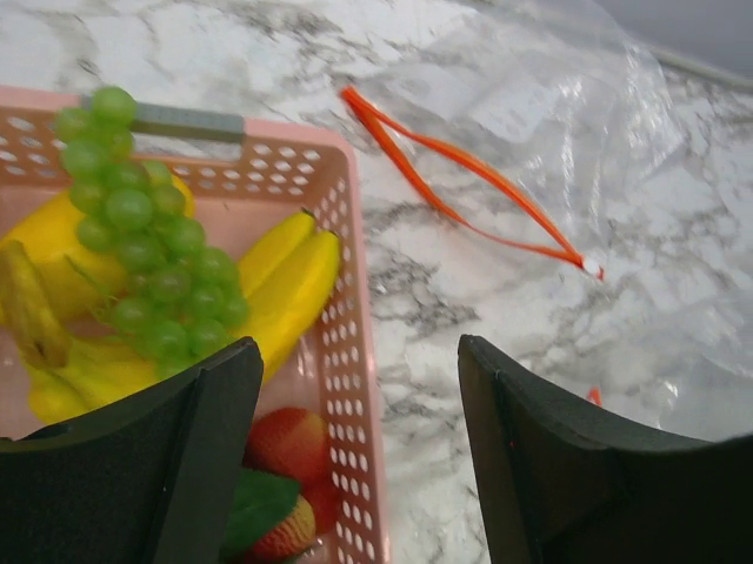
Find the displacement vector from the gripper fingertips to the orange zip strip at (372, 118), in cm, with components along the camera axes, x forward, y left, z up.

(23.5, 0.0, 16.1)

